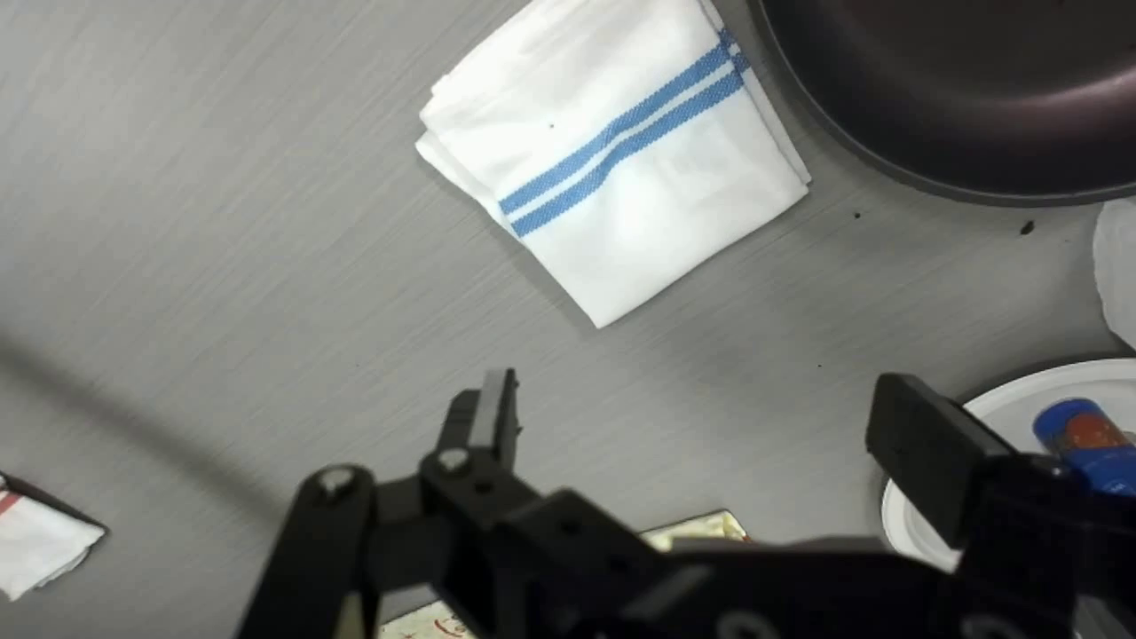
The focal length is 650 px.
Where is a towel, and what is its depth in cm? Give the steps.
Location: (605, 131)
Edge pixels: (490, 215), (740, 53)
Span in pixels = √((740 - 490)² + (215 - 53)²) = 298 px
Physical span ≈ 15.6 cm
Depth = focal length · physical span / span in pixels = 650 · 15.6 / 298 = 34.0 cm
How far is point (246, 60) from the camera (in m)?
0.336
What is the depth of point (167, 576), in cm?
59.9
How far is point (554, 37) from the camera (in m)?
0.318
